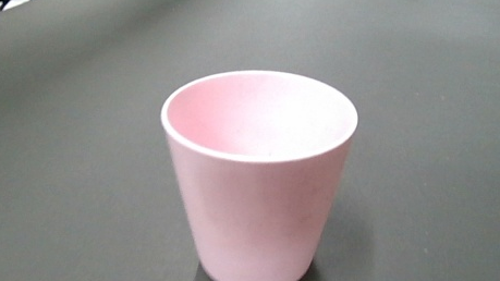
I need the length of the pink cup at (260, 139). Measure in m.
0.099 metres
